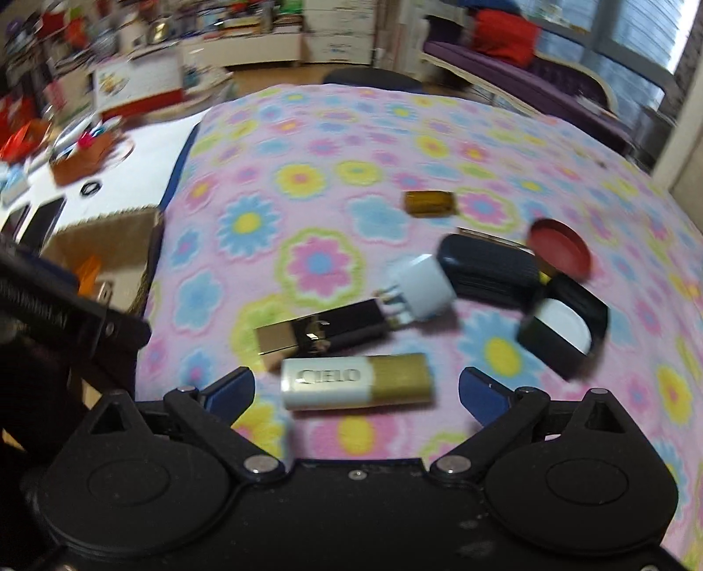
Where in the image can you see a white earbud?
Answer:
I can't answer that: there isn't a white earbud in the photo.
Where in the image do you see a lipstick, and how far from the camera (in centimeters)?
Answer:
(x=323, y=331), 19.3 cm
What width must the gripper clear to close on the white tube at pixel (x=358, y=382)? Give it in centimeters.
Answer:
2.9 cm
